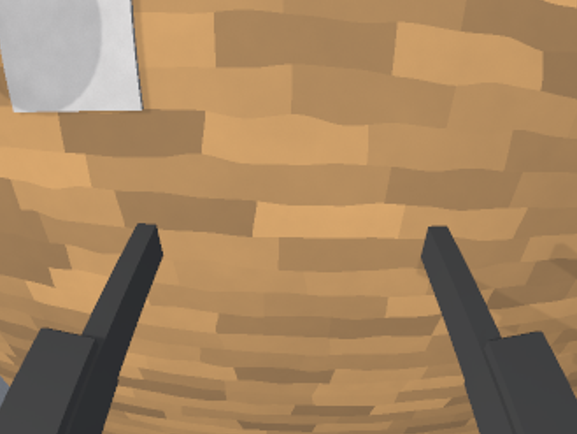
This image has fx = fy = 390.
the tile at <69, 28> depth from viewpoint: 17 centimetres
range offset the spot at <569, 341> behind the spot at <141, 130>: 15 centimetres
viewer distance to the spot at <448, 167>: 22 centimetres
